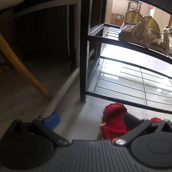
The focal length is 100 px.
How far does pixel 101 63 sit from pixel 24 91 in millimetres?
473

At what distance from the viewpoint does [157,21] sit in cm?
147.5

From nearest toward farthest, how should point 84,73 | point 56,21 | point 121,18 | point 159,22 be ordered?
point 84,73 → point 56,21 → point 159,22 → point 121,18

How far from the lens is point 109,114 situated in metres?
0.337

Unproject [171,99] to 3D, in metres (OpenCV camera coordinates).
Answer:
(0.502, 0.075, 0.407)

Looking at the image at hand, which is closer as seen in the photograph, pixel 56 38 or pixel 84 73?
pixel 84 73

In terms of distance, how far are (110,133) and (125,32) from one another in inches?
11.62

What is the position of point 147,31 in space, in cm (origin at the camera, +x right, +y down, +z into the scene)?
(12.0, -11.1, 14.5)

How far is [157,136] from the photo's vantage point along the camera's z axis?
0.052m

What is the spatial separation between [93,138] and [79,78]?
30.2 cm

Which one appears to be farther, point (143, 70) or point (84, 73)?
point (143, 70)

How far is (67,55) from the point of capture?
451mm

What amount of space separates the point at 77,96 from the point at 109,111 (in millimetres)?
148

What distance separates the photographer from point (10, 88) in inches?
17.24

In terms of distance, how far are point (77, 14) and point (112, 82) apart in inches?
13.91

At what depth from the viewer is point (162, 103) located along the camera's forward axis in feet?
1.281

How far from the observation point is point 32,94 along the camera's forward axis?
0.415m

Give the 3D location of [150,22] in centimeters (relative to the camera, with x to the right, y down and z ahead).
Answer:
(25.6, -26.7, 27.2)

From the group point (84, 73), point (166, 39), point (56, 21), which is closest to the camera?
point (166, 39)

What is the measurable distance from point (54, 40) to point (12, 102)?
1.183 ft

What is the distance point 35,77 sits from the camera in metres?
0.500

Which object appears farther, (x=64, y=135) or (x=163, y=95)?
(x=163, y=95)

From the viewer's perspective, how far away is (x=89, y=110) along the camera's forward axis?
36.6 cm
